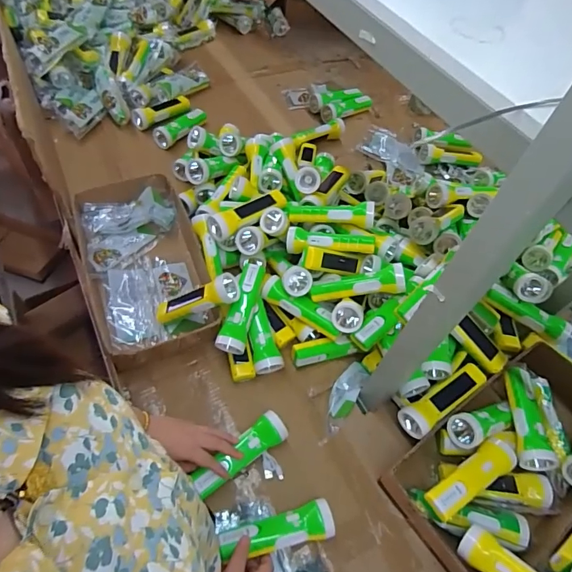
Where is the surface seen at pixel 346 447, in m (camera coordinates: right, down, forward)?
(0.108, 0.293, 0.744)

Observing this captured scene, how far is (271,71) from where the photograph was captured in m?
1.472

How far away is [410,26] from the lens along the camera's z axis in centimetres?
47.2

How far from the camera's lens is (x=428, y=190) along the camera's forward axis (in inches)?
38.72

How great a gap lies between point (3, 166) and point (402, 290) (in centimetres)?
241.8

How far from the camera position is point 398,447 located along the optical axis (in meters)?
0.733

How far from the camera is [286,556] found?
0.630 m

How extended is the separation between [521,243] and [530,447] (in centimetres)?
44.0

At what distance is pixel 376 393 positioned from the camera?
0.790m

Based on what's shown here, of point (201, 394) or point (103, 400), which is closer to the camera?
point (103, 400)

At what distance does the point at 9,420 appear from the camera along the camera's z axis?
0.792ft

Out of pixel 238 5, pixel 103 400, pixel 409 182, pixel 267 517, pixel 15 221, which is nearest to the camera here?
pixel 103 400

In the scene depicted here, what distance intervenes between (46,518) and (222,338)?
49.7 cm

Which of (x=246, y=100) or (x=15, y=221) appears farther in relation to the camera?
(x=15, y=221)

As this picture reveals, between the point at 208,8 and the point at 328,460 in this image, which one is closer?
the point at 328,460

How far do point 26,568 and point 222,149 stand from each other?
963 millimetres

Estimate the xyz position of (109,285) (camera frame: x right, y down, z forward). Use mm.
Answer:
(-368, 0, 847)

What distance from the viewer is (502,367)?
2.537ft

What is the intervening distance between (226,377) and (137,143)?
0.751 metres

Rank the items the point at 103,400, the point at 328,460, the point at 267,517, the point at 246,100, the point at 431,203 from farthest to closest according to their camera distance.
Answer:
the point at 246,100, the point at 431,203, the point at 328,460, the point at 267,517, the point at 103,400

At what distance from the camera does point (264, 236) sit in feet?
2.783

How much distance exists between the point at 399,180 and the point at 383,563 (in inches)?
36.69

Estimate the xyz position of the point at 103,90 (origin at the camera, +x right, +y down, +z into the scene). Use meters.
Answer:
(-0.530, -0.562, 1.199)
